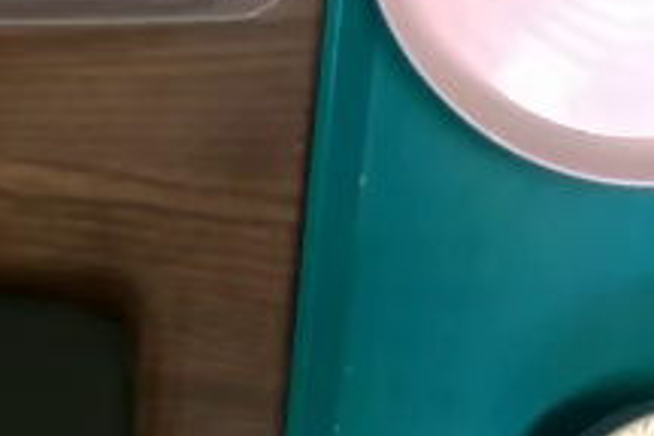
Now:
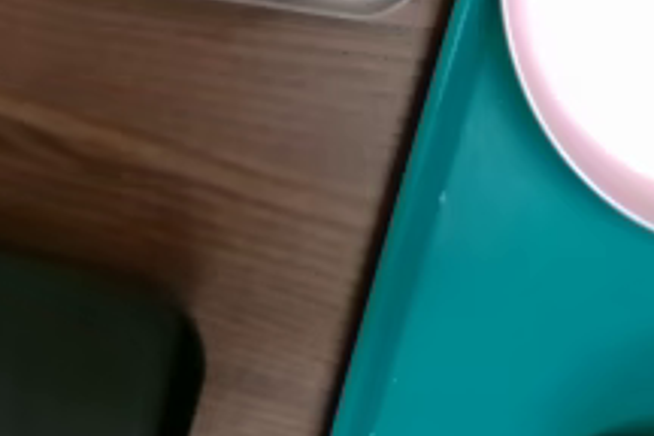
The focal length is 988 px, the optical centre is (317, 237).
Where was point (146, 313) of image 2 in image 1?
[96, 336]
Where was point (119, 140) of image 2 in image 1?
[44, 175]
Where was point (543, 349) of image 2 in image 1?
[493, 317]
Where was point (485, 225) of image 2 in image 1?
[410, 200]
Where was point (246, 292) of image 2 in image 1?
[188, 302]
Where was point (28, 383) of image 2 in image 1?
out of view
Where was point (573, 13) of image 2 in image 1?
out of view
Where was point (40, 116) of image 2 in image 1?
out of view
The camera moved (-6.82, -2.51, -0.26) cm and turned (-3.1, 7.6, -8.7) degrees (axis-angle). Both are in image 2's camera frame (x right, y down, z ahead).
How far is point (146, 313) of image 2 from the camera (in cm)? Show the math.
Match in image 1: (96, 336)
Lens distortion: small
With the camera's turn undone = (96, 336) rotated by (3.1, -7.6, 8.7) degrees = (-54, 239)
Shift in x = -54 − 146 = -200 px
Pixels from centre = -54 − 317 = -371 px
Depth = (focal length × move right − pixels from centre × move ahead) ÷ shift = (988 × (-6.82) − (-371) × (-0.26)) ÷ (-200) = (-6738.16 − 96.46) ÷ (-200) = -6834.62 ÷ (-200) = 34.2 cm
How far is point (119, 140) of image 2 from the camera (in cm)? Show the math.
Match in image 1: (44, 175)
Lens distortion: small
With the camera's turn undone = (44, 175) rotated by (3.1, -7.6, 8.7) degrees = (-87, 64)
Shift in x = -87 − 119 = -206 px
Pixels from centre = -87 − 317 = -404 px
Depth = (focal length × move right − pixels from centre × move ahead) ÷ shift = (988 × (-6.82) − (-404) × (-0.26)) ÷ (-206) = (-6738.16 − 105.04) ÷ (-206) = -6843.2 ÷ (-206) = 33.2 cm
